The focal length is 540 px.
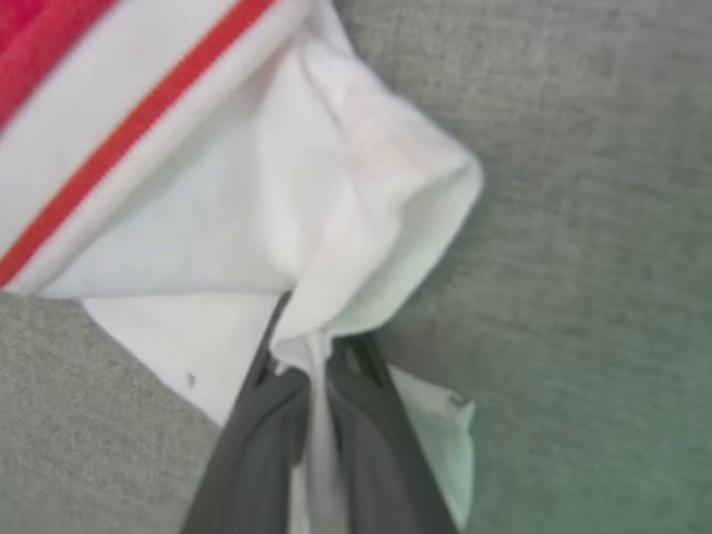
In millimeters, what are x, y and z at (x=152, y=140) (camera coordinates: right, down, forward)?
(-37, -23, 93)

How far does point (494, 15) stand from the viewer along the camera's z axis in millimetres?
80

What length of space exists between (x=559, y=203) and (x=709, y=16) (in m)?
0.03

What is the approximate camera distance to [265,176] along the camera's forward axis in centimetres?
9.4

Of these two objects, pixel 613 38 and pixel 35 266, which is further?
pixel 35 266

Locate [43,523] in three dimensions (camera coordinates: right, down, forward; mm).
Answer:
(-75, 62, 119)

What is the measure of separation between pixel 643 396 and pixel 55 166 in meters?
0.11

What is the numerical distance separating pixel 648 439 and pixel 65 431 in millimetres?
115

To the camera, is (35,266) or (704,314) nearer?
(704,314)

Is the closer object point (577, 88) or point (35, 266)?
point (577, 88)

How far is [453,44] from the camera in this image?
0.08 m

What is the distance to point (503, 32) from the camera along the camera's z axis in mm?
80

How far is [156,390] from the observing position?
4.16 inches

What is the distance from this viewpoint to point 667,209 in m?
0.08

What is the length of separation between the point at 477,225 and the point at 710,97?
1.38 inches

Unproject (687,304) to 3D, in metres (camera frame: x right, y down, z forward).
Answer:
(0.048, 0.005, 0.080)

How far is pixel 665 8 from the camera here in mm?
75

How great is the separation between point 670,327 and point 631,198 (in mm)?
20

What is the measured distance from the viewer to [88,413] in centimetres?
11.1

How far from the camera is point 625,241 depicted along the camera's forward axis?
80 millimetres

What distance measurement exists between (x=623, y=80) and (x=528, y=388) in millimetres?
48
